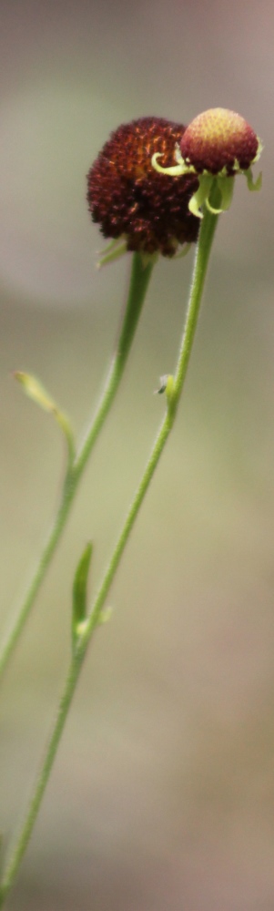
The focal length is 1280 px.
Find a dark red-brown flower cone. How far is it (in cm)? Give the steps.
Position in the image: (142, 189)
Edges: (129, 123), (153, 252)
Size in pixels = sqrt((153 - 129)^2 + (252 - 123)^2) = 131 px
Real size: about 1.2 cm
Depth = focal length * real size / size in pixels = 1280 * 1.2 / 131 = 11.7 cm
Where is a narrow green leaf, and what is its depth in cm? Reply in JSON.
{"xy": [80, 592], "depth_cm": 11.5}
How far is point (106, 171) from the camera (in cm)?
11.9
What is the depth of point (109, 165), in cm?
11.9
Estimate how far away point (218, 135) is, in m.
0.104
